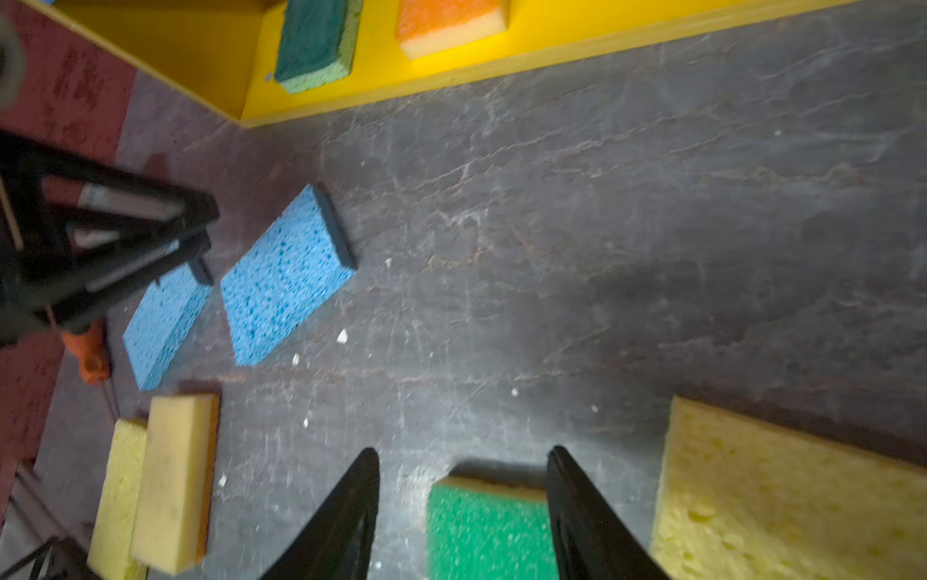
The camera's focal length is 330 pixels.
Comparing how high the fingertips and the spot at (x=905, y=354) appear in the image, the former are lower.
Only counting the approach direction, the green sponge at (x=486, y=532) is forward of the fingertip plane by 2.1 centimeters.
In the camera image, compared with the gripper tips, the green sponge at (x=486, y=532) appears lower.
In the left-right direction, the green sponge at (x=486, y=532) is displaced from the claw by 1.5 centimeters right.
